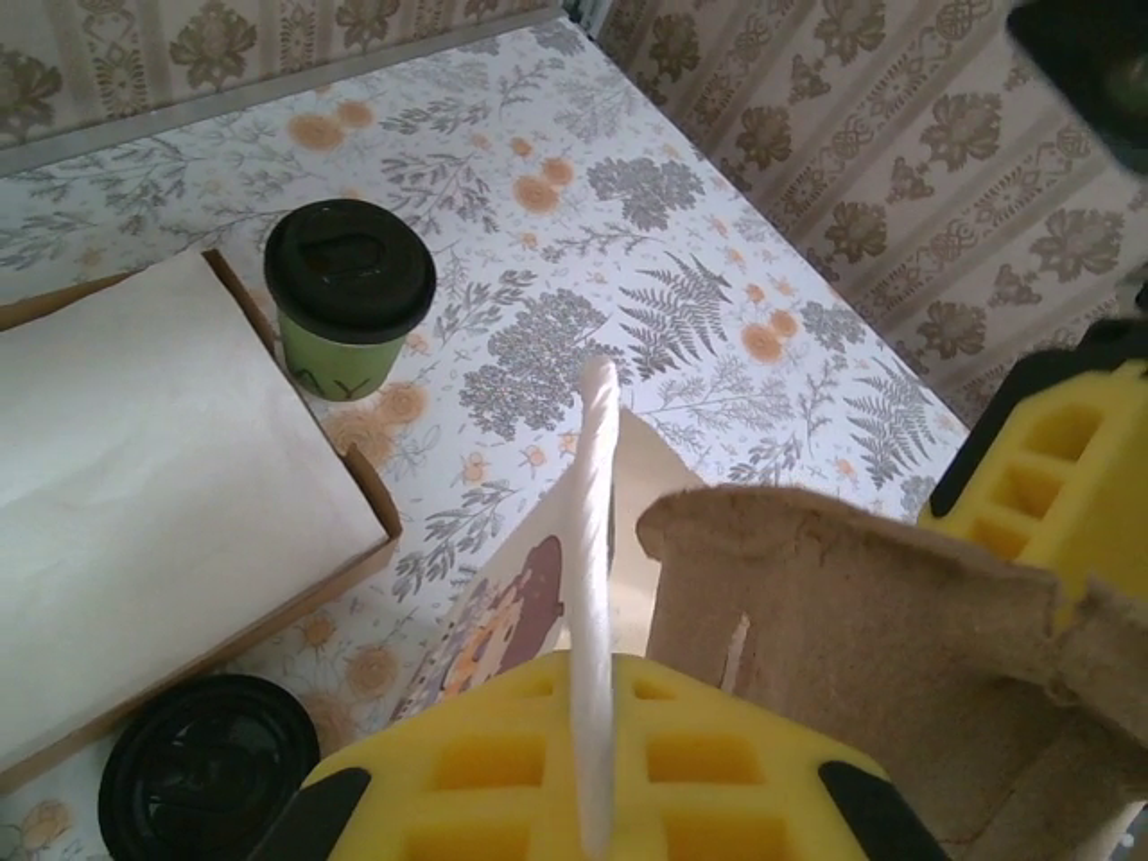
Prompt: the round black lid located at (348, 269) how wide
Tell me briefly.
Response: My estimate is 86 mm.

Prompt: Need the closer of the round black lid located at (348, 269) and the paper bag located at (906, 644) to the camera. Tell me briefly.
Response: The paper bag is in front.

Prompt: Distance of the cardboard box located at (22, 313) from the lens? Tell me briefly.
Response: Close to 360 mm.

